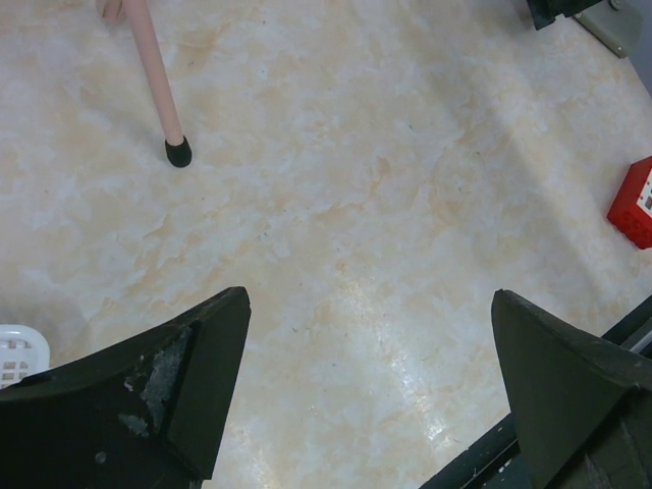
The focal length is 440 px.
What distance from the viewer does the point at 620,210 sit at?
1.596ft

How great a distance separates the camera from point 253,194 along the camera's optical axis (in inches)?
15.91

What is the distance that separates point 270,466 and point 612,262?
436 millimetres

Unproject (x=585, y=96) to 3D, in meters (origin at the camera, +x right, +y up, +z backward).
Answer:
(0.334, 0.191, -0.535)

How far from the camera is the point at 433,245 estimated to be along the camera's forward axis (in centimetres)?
43.7

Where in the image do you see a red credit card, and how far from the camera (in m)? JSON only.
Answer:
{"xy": [648, 202], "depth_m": 0.481}

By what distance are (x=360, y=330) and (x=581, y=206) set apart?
313 millimetres

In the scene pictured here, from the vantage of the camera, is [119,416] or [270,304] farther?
[270,304]

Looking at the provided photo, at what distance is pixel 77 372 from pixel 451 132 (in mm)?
454

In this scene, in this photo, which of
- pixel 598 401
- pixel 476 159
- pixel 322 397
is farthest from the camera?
pixel 476 159

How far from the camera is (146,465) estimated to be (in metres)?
0.087

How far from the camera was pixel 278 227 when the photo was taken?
40.3 centimetres

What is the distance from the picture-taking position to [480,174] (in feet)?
1.540

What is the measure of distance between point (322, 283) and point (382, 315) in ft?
0.210

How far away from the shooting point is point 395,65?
472 mm

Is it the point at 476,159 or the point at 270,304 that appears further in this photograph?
the point at 476,159

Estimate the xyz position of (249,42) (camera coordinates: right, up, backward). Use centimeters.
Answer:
(-7.4, 19.7, -43.5)

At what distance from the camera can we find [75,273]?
35.7cm
